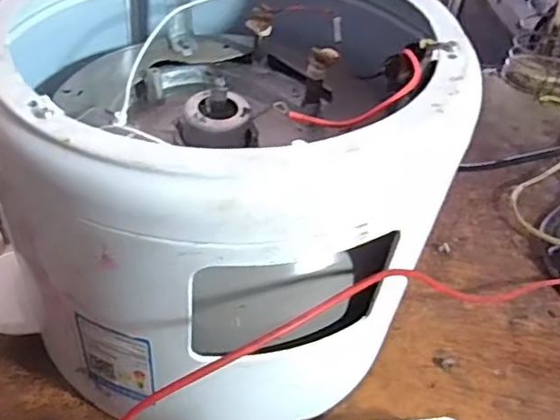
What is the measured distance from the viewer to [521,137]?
626mm

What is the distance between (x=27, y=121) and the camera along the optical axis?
8.97 inches

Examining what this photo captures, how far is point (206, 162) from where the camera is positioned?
0.714 ft

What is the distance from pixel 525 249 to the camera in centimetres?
50.5

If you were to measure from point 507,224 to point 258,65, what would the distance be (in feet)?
0.864

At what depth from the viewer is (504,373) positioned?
0.417 metres

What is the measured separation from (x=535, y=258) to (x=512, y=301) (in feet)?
0.180

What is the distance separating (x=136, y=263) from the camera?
0.239 m

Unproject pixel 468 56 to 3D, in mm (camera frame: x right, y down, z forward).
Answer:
(85, -71, 298)

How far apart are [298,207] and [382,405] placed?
20.7 centimetres

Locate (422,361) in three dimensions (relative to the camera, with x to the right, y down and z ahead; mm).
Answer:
(93, 104, 412)

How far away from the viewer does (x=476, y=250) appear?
0.501 metres

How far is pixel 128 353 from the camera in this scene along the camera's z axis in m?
0.288

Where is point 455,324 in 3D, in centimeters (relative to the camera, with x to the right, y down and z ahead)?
(12.2, 8.3, 44.0)

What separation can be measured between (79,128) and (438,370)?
0.294m

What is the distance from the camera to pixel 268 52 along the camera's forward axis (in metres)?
0.397

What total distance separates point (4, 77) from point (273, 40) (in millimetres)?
193

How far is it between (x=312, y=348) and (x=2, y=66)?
0.245 metres
